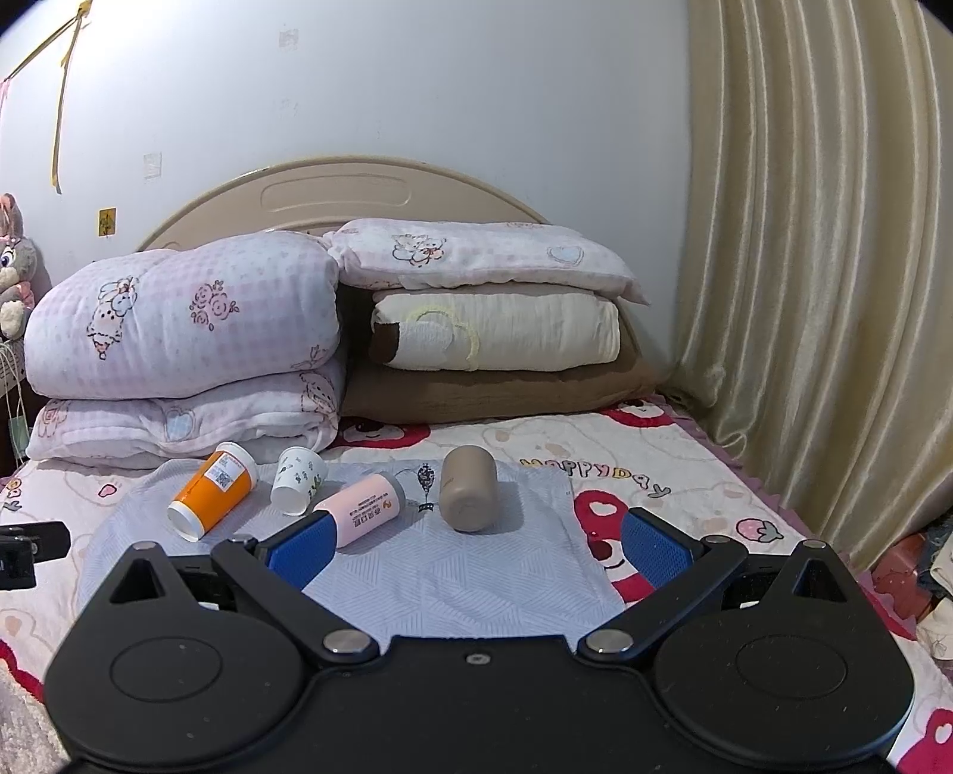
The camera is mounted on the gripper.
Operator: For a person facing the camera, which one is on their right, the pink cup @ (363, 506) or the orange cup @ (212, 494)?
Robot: The orange cup
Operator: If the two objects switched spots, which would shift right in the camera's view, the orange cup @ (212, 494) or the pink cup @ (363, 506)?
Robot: The orange cup
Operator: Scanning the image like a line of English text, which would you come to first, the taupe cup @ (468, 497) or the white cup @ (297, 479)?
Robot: The white cup
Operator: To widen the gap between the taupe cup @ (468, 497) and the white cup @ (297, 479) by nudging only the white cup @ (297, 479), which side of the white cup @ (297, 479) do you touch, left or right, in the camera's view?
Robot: Right
